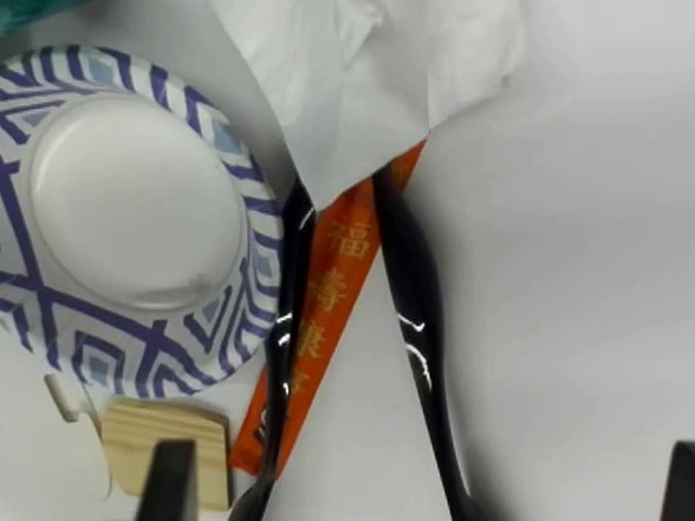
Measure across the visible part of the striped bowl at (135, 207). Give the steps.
Physical size ≈ 15.1 cm
Edge pixels: (10, 61), (213, 383)
Size in the image = √((213 − 10)² + (383 − 61)²) = 381 px
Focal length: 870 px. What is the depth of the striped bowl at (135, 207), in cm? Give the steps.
Depth = focal length × physical size / size in the image = 870 × 15.1 / 381 = 34.5 cm
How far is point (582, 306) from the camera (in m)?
0.347
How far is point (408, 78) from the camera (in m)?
0.316
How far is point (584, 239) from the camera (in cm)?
33.2
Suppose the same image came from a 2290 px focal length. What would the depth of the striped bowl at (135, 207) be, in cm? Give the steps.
Depth = focal length × physical size / size in the image = 2290 × 15.1 / 381 = 90.8 cm
